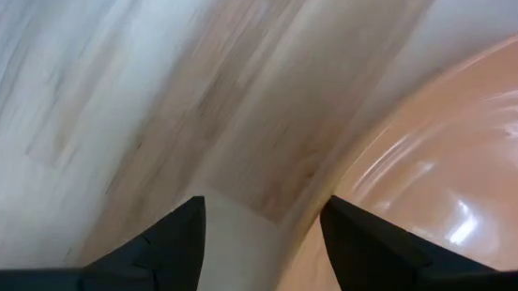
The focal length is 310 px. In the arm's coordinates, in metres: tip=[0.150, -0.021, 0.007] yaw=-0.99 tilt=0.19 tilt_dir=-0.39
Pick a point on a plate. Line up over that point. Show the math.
Plate: pixel (438, 191)
Going straight down, the gripper lands at: (247, 182)
Offset right in the picture ~ 0.088 m
Offset up in the picture ~ -0.004 m
Picture right, in the arm's axes = (cos(yaw), sin(yaw)) = (cos(-0.99), sin(-0.99)) = (0.549, -0.836)
Picture up, in the arm's axes = (-sin(yaw), cos(yaw)) = (0.836, 0.549)
Move = offset right * picture right + offset up * picture up = 0.088 * (0.549, -0.836) + (-0.004) * (0.836, 0.549) = (0.045, -0.076) m
Goal = tip + move = (0.150, -0.021) + (0.045, -0.076) = (0.195, -0.097) m
Length of the move = sqrt(0.045**2 + (-0.076)**2) = 0.088 m
Already lined up (within 0.02 m)? 0.088 >= 0.02, so no
